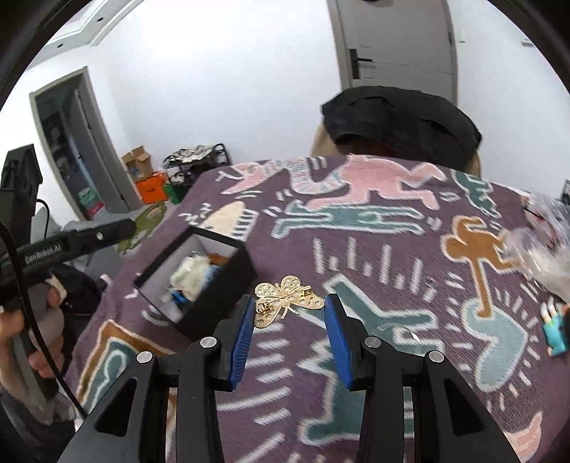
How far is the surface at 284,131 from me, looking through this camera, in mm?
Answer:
approximately 1561 millimetres
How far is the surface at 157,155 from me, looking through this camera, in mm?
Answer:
approximately 1936 millimetres
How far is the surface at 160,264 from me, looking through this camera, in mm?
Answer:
approximately 247 millimetres
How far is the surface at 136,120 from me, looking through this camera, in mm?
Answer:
approximately 1627 millimetres
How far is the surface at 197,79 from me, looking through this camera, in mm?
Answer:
approximately 1305 millimetres
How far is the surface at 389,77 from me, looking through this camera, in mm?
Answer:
approximately 1049 millimetres
